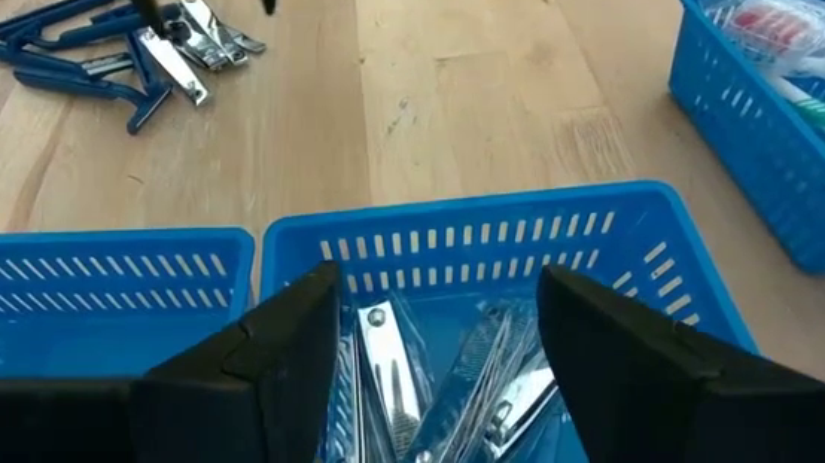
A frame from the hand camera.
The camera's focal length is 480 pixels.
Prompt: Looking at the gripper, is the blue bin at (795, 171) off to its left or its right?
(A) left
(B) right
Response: (B) right

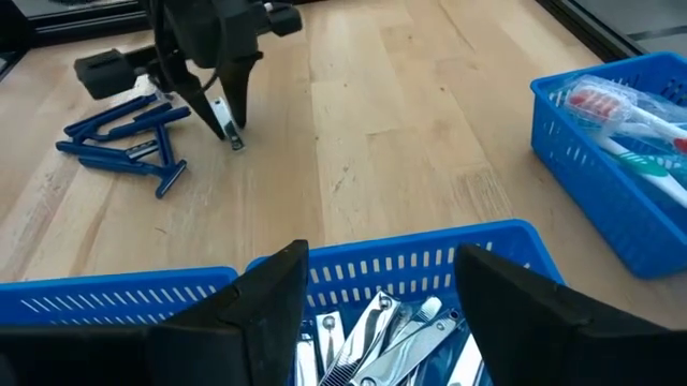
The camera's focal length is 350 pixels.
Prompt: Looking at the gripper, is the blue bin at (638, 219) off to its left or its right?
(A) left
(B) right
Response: (B) right

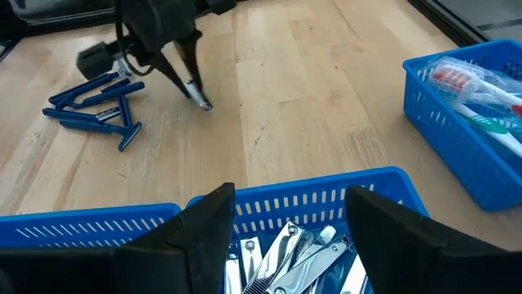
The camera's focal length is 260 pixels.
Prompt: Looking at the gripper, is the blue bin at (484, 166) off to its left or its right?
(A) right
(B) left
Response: (A) right

